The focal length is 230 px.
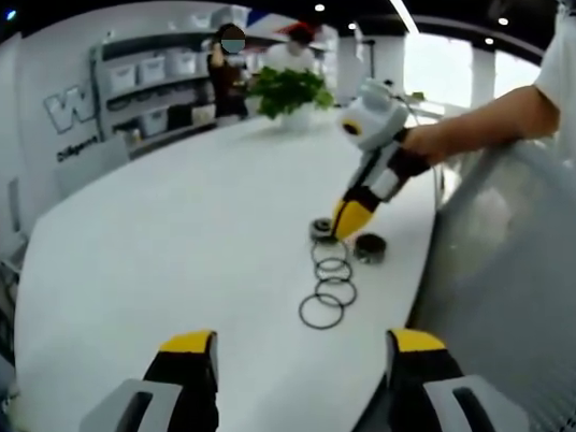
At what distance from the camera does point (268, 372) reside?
16.0 cm

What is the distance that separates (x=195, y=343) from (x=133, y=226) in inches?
15.66

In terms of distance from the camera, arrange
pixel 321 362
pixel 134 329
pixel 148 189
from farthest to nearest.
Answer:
pixel 148 189
pixel 134 329
pixel 321 362

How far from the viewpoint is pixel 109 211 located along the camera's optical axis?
46.1cm

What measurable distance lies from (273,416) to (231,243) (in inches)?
9.13

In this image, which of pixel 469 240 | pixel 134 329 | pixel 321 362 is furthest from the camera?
pixel 469 240

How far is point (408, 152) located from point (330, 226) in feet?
0.46

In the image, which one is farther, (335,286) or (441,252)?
(441,252)

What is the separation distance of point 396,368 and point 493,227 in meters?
0.24

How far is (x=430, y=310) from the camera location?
0.661 ft

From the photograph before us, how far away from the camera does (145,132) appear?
1.89 meters

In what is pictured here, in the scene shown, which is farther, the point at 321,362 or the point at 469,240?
the point at 469,240

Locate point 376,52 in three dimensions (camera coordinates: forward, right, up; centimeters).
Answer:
(388.7, 193.3, 372.6)

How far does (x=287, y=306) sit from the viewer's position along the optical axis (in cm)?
22.0

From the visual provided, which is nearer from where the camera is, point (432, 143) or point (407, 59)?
point (432, 143)

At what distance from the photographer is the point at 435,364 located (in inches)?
2.35

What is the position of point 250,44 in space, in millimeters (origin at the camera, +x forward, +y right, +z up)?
(2524, -542, 2416)

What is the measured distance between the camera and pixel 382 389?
141mm

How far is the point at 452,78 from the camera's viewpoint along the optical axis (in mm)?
3113

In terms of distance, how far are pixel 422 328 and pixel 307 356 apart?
125 mm

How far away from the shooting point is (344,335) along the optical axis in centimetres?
18.5

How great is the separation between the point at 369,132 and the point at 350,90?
5.07 meters

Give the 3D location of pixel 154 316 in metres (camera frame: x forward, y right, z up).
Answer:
(0.210, -0.154, -0.112)
